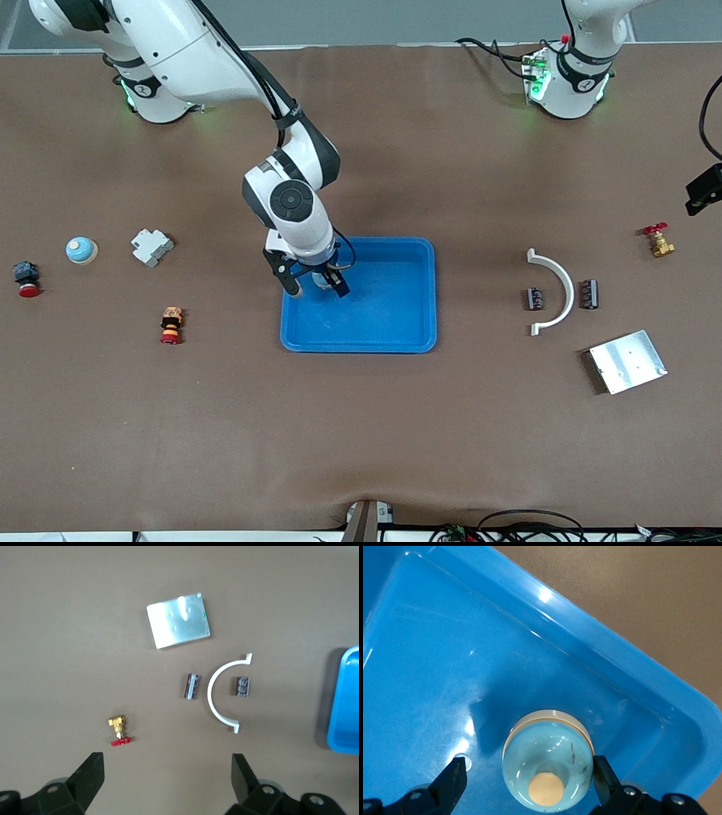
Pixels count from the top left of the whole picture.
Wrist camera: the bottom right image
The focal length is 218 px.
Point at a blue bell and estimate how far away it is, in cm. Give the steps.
Pixel: (547, 757)
Endpoints: (502, 761), (593, 761)
Span in the image = 593 - 502 = 91 px
Real span ≈ 5.7 cm
Distance = focal length · real span / span in the image = 218 · 5.7 / 91 = 13.7 cm
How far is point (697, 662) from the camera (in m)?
0.149
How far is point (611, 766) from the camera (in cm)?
16.3
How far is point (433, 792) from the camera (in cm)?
11.2
